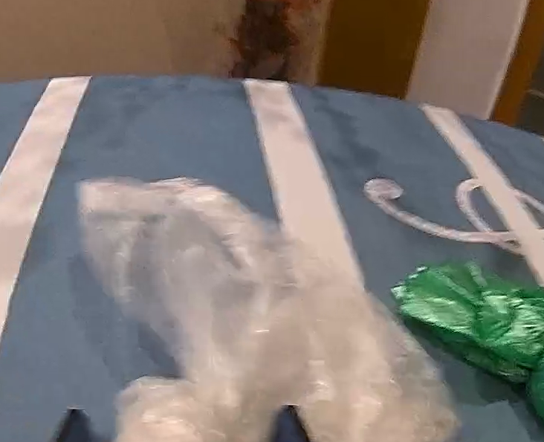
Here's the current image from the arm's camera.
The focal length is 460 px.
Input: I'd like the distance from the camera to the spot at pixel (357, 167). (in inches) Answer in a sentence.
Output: In camera coordinates, the spot at pixel (357, 167) has a depth of 9.5 in.
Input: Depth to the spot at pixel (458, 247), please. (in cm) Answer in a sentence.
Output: The distance from the camera to the spot at pixel (458, 247) is 20.7 cm.
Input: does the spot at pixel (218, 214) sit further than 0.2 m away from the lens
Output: no
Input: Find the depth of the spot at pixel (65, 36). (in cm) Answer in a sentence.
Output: Looking through the camera, the spot at pixel (65, 36) is about 63.0 cm away.
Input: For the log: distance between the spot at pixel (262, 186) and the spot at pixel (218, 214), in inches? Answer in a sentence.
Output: The estimated distance from the spot at pixel (218, 214) to the spot at pixel (262, 186) is 2.3 in.
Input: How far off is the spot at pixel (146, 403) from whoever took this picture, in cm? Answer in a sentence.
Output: From the viewpoint of this photo, the spot at pixel (146, 403) is 9.2 cm away.
